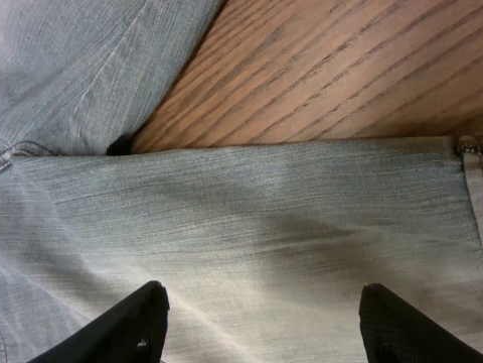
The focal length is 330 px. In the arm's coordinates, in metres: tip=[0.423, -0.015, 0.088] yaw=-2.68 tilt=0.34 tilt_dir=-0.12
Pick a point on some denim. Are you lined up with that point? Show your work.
Denim: at (264, 227)
Where the gripper would land: (311, 205)
Gap right in the image ≈ -0.027 m
Gap up in the image ≈ -0.017 m
Image right, in the arm's axes = (cos(yaw), sin(yaw)) = (cos(-2.68), sin(-2.68)) = (-0.895, -0.445)
Image up, in the arm's axes = (-sin(yaw), cos(yaw)) = (0.445, -0.895)
Move = gap right × image right + gap up × image up = -0.027 × (-0.895, -0.445) + (-0.017) × (0.445, -0.895) = (0.017, 0.027) m
New position = tip + move = (0.423, -0.015) + (0.017, 0.027) = (0.440, 0.012) m
Length of the move = √(0.017² + 0.027²) = 0.032 m
Lined up (within 0.02 m)? 0.032 ≥ 0.02, so no
